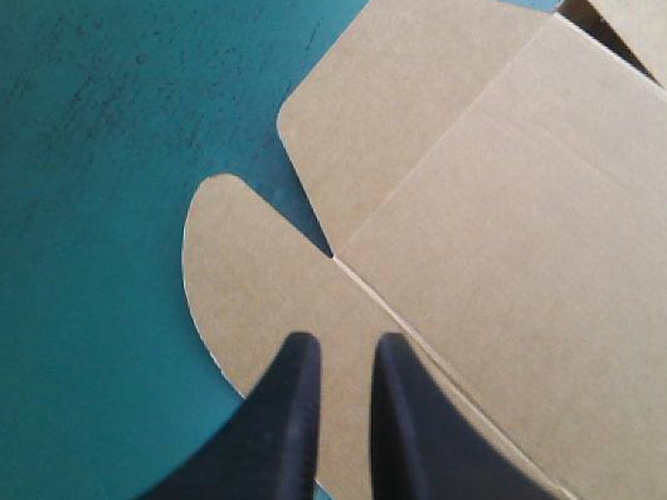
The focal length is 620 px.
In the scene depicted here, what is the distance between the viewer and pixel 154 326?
1.314 ft

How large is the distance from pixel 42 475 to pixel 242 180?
21.3cm

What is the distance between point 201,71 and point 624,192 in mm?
296

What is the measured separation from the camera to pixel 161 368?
39.3 centimetres

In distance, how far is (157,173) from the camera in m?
0.430

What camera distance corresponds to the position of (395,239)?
370mm

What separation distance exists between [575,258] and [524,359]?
2.50 inches

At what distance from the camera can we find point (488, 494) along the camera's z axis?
0.234ft

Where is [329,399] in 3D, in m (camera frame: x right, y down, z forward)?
(-0.003, 0.088, 0.372)

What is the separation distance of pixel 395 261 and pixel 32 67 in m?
0.315

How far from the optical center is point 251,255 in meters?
0.389

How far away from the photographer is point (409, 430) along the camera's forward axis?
0.282 feet

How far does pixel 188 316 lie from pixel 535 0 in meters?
0.323

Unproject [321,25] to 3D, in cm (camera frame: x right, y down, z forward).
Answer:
(-0.9, -16.4, 44.8)

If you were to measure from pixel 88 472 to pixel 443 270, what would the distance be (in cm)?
24.1

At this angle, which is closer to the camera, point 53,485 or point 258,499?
point 258,499

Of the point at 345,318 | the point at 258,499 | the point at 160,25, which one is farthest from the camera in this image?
the point at 160,25

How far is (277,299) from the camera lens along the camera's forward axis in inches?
15.28

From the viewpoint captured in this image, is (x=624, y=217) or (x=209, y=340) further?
(x=209, y=340)

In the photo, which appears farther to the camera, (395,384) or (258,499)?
(395,384)

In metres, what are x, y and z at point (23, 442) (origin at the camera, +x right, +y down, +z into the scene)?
(-0.188, 0.116, 0.390)

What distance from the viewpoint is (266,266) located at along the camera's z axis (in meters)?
0.383

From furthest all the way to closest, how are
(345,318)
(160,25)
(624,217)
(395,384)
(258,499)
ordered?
(160,25), (345,318), (624,217), (395,384), (258,499)
